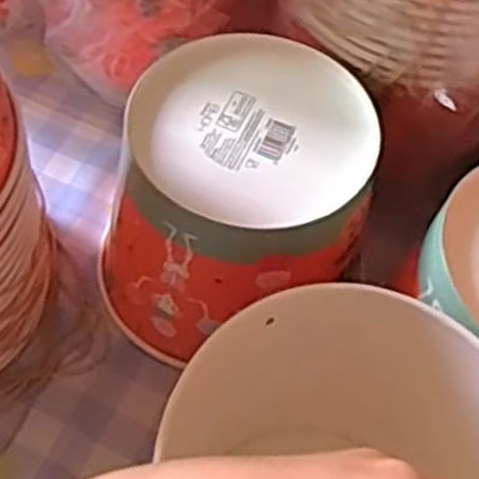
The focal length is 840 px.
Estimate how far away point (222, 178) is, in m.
0.41
